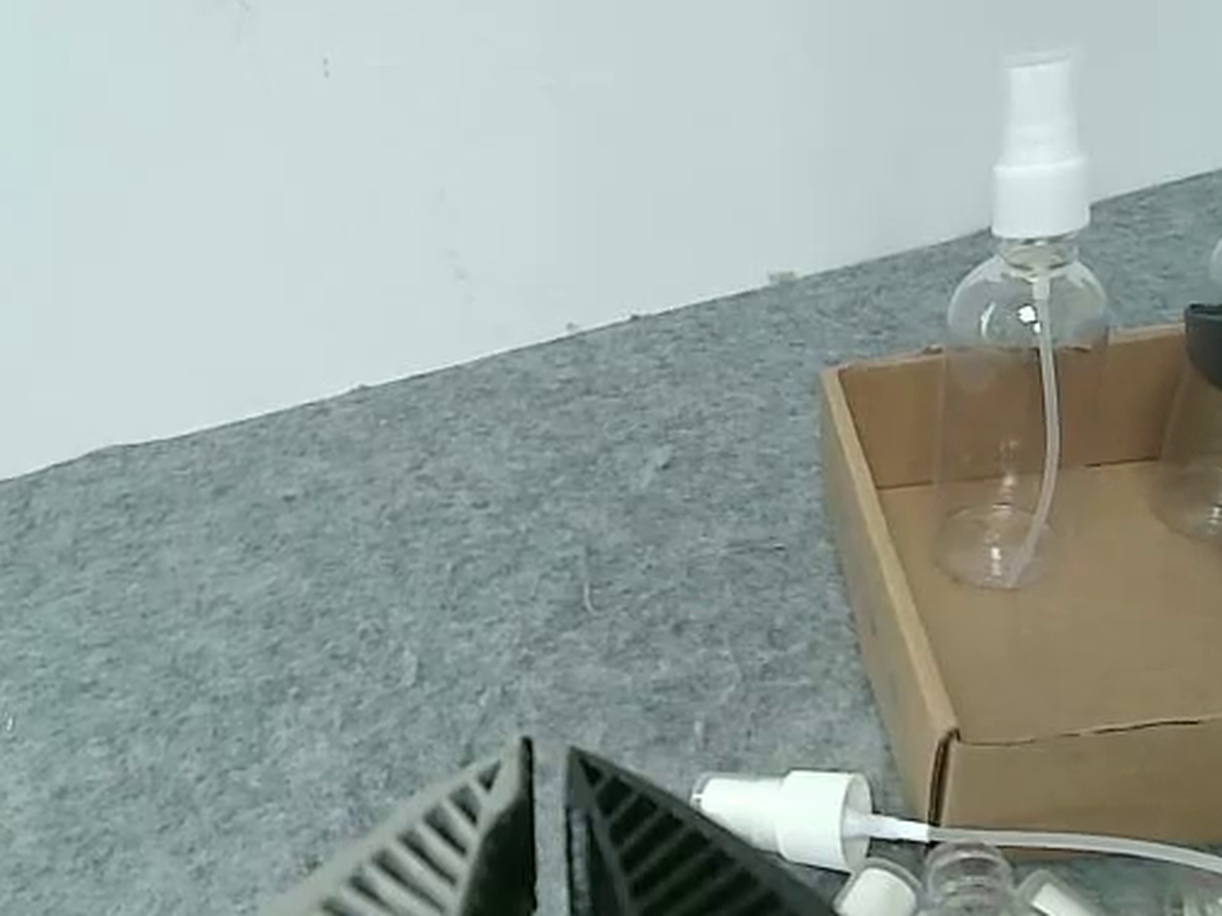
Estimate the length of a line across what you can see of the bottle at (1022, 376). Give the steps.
Actual span ≈ 13.5 cm
Endpoints: (1005, 586), (1050, 58)
Span in pixels = √((1050 − 1005)² + (586 − 58)²) = 530 px
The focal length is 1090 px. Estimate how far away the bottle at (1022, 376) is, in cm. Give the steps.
Depth = focal length × actual span / span in pixels = 1090 × 13.5 / 530 = 27.8 cm
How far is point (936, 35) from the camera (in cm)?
43.3
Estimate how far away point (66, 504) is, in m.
0.401
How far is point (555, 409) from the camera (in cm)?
40.6
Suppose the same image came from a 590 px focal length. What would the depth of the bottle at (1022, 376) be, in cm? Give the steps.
Depth = focal length × actual span / span in pixels = 590 × 13.5 / 530 = 15.0 cm
